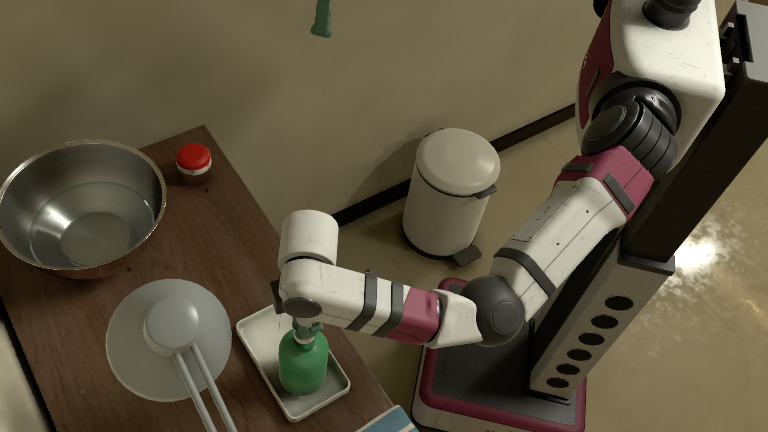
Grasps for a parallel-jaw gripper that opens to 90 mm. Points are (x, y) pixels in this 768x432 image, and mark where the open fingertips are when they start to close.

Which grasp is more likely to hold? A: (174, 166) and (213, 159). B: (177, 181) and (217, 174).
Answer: A

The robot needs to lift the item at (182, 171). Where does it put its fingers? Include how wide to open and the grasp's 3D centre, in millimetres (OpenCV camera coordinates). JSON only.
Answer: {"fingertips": [[172, 168], [217, 162]], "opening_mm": 82, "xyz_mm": [-349, -93, 1331]}

